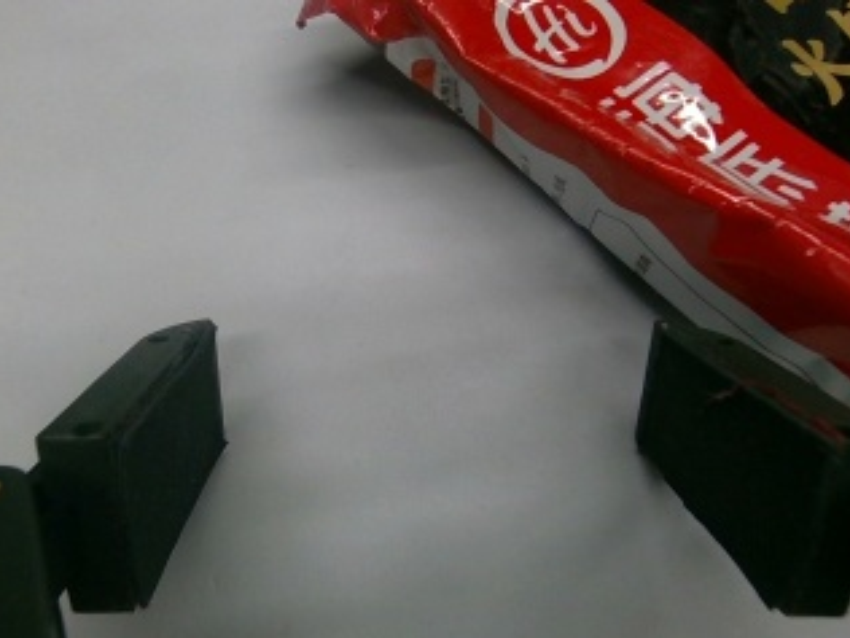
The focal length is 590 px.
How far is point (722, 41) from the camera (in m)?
0.118
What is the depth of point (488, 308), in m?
0.120
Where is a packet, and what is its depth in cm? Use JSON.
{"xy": [786, 249], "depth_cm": 8.6}
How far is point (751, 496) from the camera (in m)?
0.072
